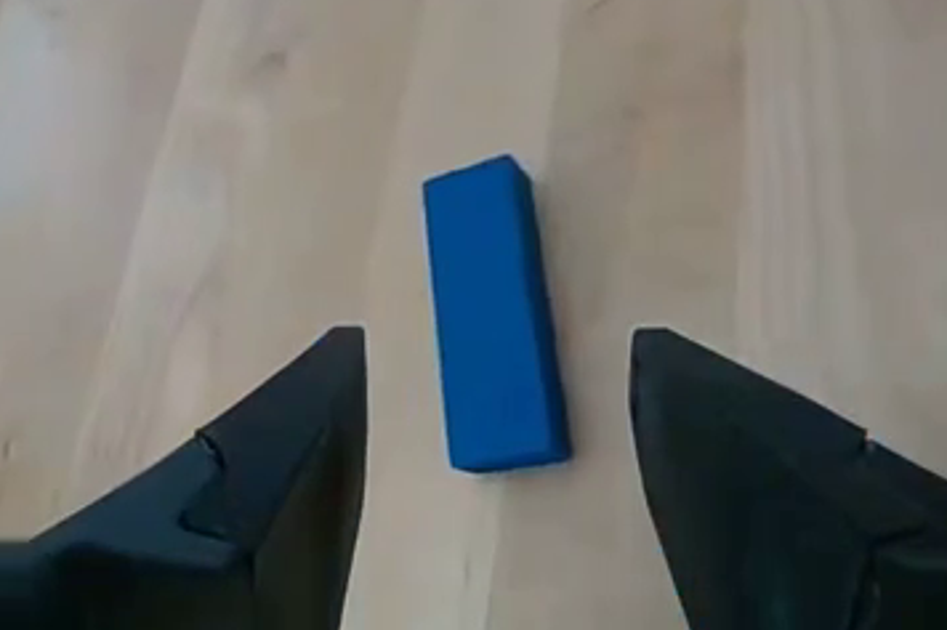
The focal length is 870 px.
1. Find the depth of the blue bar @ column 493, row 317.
19.5 cm
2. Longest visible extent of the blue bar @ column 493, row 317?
7.3 cm
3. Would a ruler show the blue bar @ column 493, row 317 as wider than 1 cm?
Yes
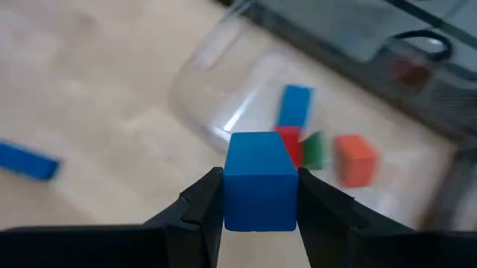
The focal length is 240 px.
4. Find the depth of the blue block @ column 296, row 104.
26.7 cm
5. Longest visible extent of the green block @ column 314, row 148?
3.5 cm
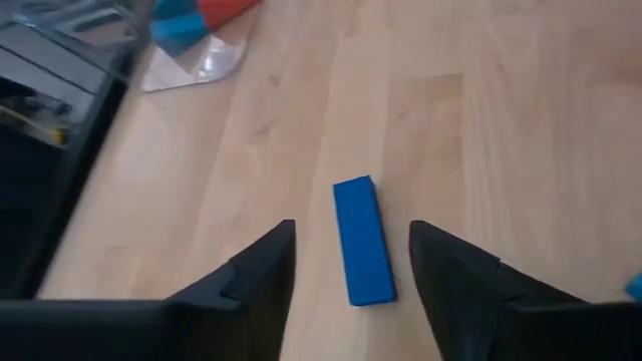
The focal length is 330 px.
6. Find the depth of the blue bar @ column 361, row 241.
18.1 cm
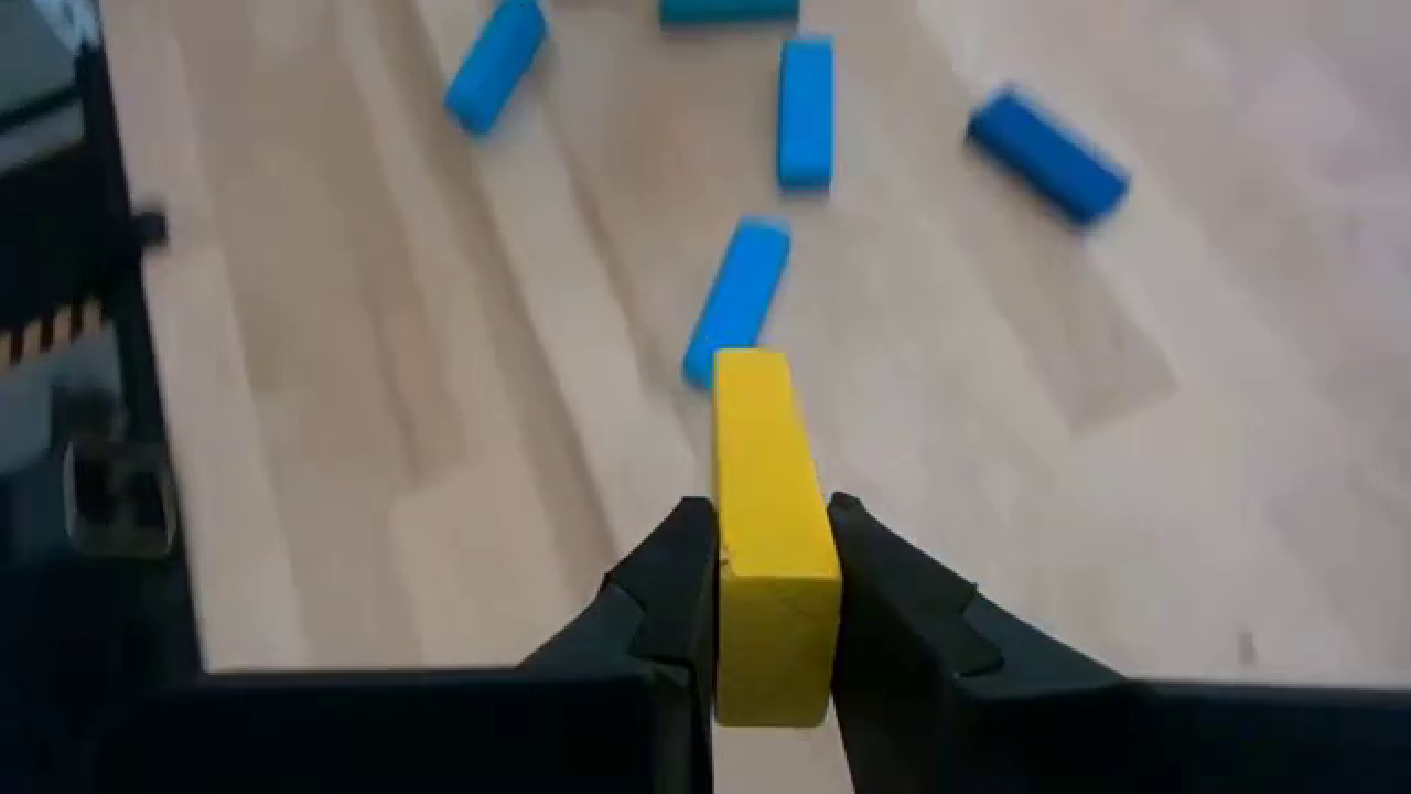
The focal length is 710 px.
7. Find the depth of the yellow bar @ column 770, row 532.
8.8 cm
